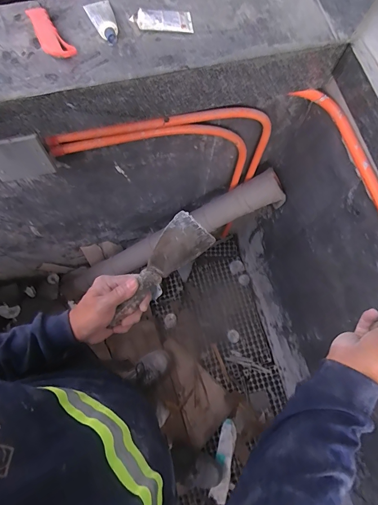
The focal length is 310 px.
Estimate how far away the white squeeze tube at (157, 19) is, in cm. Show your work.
Edges: (129, 19), (192, 23)
Physical size ~ 11.0 cm
Size in pixels = sqrt((192 - 129)**2 + (23 - 19)**2) = 63 px
Depth = focal length * physical size / size in pixels = 310 * 11.0 / 63 = 54.1 cm
